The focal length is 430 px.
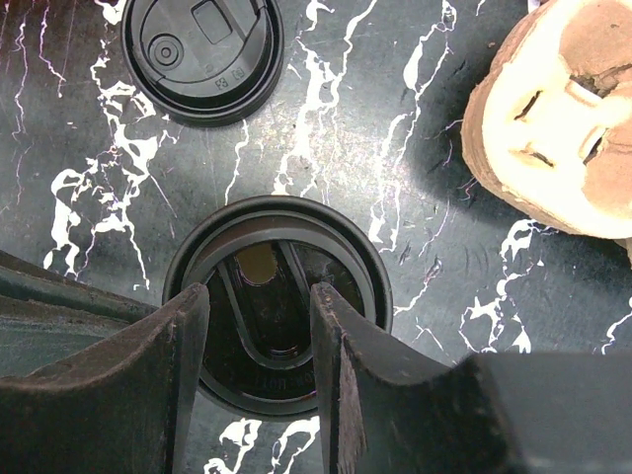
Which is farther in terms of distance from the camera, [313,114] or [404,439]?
[313,114]

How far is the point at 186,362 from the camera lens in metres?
0.108

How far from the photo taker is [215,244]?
0.147 metres

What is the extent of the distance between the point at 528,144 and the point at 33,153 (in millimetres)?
293

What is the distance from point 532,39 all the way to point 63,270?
0.948 feet

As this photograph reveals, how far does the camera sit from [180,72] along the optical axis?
217 millimetres

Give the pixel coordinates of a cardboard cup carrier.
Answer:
(590, 129)

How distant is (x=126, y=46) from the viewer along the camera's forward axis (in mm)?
222

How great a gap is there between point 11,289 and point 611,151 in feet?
0.939

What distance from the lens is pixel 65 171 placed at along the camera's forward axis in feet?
0.838

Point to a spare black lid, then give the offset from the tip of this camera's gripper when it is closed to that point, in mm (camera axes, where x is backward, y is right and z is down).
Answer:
(204,58), offset (-71, -36, -112)

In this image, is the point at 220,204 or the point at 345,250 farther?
the point at 220,204

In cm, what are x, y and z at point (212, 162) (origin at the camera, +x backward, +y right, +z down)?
(-26.2, -6.5, -4.6)

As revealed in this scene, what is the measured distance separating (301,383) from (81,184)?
0.192 m

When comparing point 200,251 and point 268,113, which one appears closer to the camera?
point 200,251

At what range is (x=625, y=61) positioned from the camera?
0.225m

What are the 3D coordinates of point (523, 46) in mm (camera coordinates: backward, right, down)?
(-200, 93, -85)

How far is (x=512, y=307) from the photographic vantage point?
0.948 feet

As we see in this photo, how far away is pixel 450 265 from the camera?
0.282m
